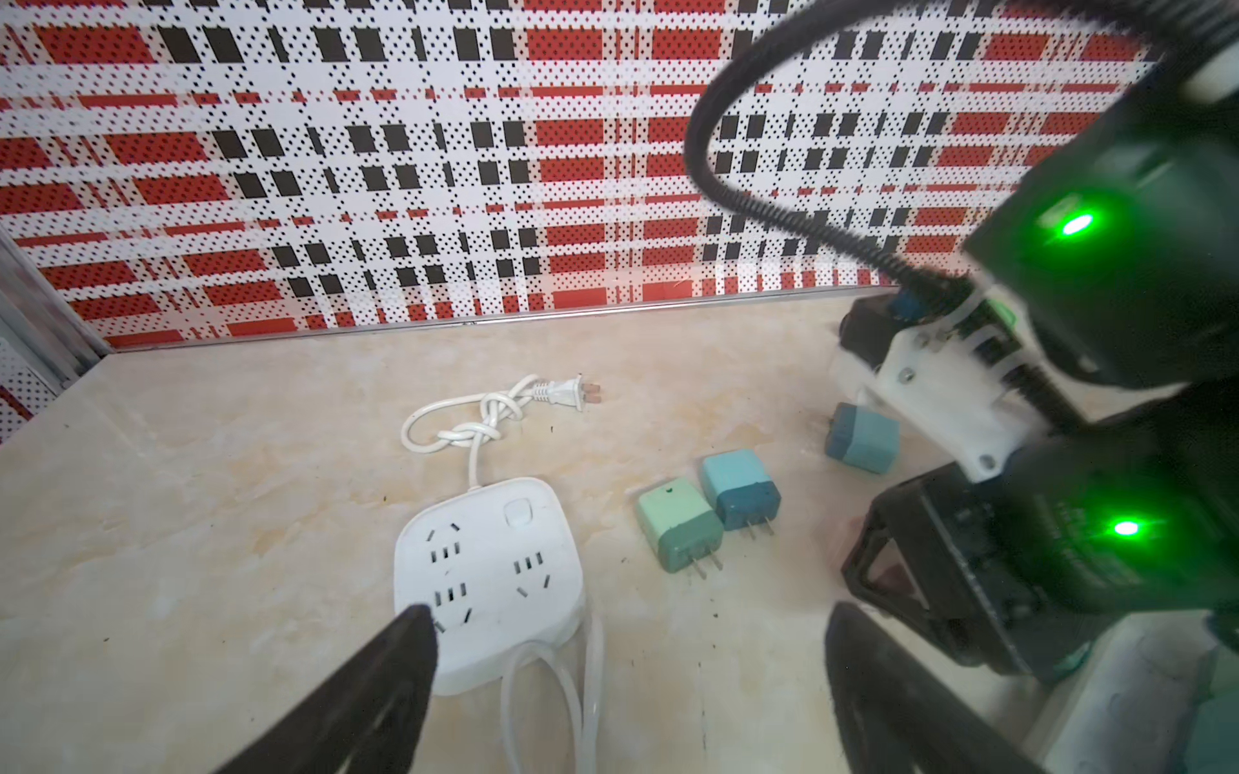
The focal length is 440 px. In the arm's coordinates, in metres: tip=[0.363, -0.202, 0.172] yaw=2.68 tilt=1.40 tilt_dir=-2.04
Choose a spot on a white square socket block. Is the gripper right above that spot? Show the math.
White square socket block: at (488, 562)
Spot straight below the gripper: below the image
Error right in the image ≈ -0.076 m
Error up in the image ≈ 0.096 m
Image right, in the arm's axes = (cos(yaw), sin(yaw)) = (cos(2.68), sin(2.68)) = (-0.895, 0.445)
Image up, in the arm's axes = (-sin(yaw), cos(yaw)) = (-0.445, -0.895)
Move = error right * image right + error up * image up = -0.076 * (-0.895, 0.445) + 0.096 * (-0.445, -0.895) = (0.025, -0.120) m
New position = tip + move = (0.363, -0.202) + (0.025, -0.120) = (0.388, -0.322) m
Distance to move = sqrt(0.025^2 + (-0.120)^2) = 0.123 m
Lined up (within 0.02 m)? 0.123 >= 0.02, so no
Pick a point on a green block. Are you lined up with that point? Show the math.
Green block: at (681, 527)
Spot straight below the gripper: below the image
Error right in the image ≈ 0.037 m
Error up in the image ≈ 0.121 m
Image right, in the arm's axes = (cos(yaw), sin(yaw)) = (cos(2.68), sin(2.68)) = (-0.895, 0.445)
Image up, in the arm's axes = (-sin(yaw), cos(yaw)) = (-0.445, -0.895)
Move = error right * image right + error up * image up = 0.037 * (-0.895, 0.445) + 0.121 * (-0.445, -0.895) = (-0.087, -0.092) m
New position = tip + move = (0.363, -0.202) + (-0.087, -0.092) = (0.276, -0.294) m
Distance to move = sqrt((-0.087)^2 + (-0.092)^2) = 0.127 m
Lined up (within 0.02 m)? 0.127 >= 0.02, so no
